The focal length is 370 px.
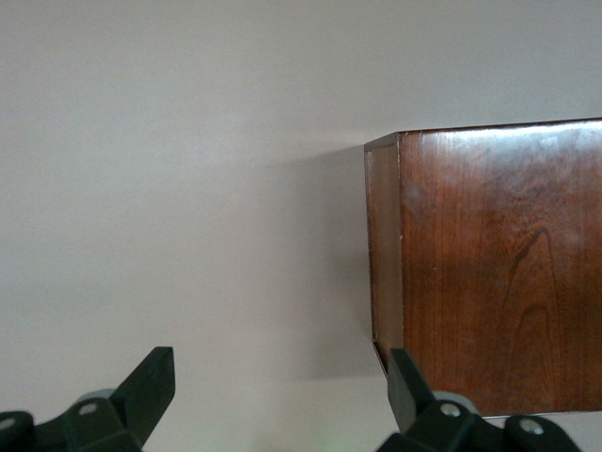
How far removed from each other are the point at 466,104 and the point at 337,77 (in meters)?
0.21

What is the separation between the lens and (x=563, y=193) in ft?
1.29

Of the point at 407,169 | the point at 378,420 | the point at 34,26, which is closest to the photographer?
the point at 407,169

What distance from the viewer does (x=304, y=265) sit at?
624 mm

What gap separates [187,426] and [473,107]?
2.463ft

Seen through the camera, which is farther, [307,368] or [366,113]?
[307,368]

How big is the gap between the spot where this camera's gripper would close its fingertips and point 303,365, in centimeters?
52.3

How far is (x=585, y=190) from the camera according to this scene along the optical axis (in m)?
0.39

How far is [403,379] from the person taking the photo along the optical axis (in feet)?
0.41

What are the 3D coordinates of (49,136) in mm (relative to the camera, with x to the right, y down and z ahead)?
(-414, -153, 588)

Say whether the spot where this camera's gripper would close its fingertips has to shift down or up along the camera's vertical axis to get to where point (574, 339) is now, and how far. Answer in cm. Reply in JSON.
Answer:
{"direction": "down", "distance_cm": 6.5}

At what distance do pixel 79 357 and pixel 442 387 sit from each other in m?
0.61

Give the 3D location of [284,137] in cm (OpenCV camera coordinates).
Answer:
(-3.1, -15.0, 59.0)

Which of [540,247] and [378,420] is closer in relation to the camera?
[540,247]

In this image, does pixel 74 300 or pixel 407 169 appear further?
pixel 74 300

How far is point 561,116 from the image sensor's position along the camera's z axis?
0.59 meters

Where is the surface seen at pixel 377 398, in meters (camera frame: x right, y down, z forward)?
(0.135, 0.309, 0.666)

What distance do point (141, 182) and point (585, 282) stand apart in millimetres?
634

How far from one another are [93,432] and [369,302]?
0.57 meters

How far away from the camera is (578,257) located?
40.5 centimetres

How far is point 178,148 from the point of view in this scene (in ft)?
1.95

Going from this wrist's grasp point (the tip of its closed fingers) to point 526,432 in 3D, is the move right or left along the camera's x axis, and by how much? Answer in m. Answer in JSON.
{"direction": "right", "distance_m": 0.068}

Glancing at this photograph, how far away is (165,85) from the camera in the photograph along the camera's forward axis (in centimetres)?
57.6

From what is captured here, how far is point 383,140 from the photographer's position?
1.503 feet

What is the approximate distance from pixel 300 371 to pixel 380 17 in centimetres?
60.5

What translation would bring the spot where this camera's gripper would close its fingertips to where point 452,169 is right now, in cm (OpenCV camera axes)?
(17.0, -12.8, 22.5)

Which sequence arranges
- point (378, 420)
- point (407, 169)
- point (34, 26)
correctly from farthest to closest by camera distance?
1. point (378, 420)
2. point (34, 26)
3. point (407, 169)
